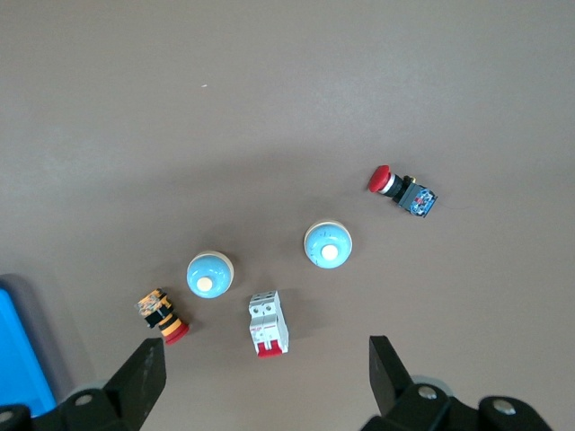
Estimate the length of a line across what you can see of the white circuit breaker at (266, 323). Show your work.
True size ≈ 8.3 cm
Edge pixels: (259, 294), (275, 355)
Size in the image = √((275 - 259)² + (355 - 294)²) = 63 px
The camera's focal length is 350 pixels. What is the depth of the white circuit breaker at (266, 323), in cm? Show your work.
Distance from the camera = focal length × true size / size in the image = 350 × 8.3 / 63 = 46.1 cm
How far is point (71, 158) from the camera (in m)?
0.466
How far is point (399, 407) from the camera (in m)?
0.099
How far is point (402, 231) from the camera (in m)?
0.471
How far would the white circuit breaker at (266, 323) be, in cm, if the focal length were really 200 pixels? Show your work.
Distance from the camera = focal length × true size / size in the image = 200 × 8.3 / 63 = 26.3 cm
